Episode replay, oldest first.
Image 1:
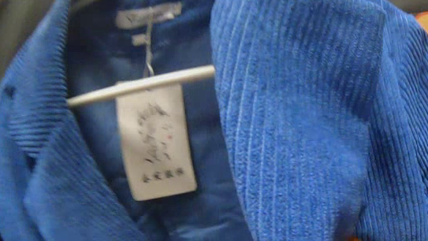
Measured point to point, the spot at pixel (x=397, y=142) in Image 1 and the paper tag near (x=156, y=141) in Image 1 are 16cm apart.
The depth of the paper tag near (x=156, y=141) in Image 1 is 17cm.
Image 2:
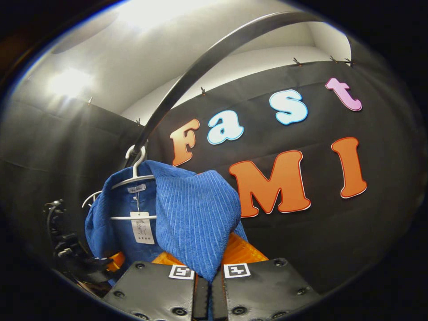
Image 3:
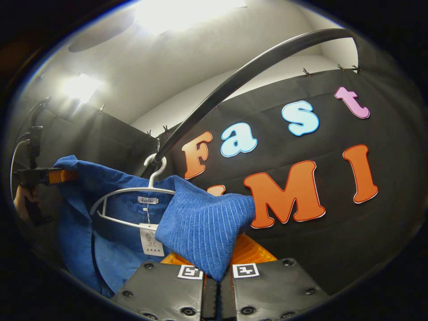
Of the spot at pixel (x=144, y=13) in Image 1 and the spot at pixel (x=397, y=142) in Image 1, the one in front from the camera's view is the spot at pixel (x=397, y=142) in Image 1.
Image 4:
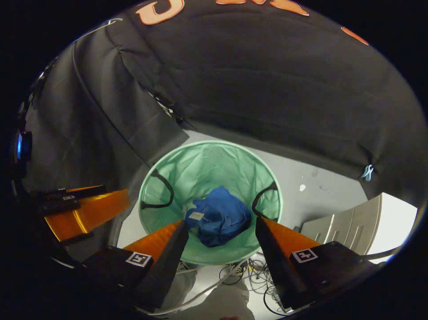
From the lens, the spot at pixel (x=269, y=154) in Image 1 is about 8cm away.
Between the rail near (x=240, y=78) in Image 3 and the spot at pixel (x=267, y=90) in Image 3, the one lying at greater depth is the spot at pixel (x=267, y=90) in Image 3.
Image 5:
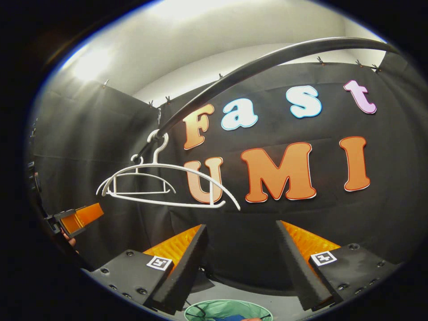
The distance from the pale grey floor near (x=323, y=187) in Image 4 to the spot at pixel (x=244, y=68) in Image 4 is 88cm.
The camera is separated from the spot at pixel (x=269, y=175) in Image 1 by 8cm.
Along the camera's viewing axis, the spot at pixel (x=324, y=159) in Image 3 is 53cm out.
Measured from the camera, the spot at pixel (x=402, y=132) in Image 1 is 11cm away.
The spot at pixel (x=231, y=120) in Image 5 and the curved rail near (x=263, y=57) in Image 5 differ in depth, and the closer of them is the curved rail near (x=263, y=57) in Image 5.
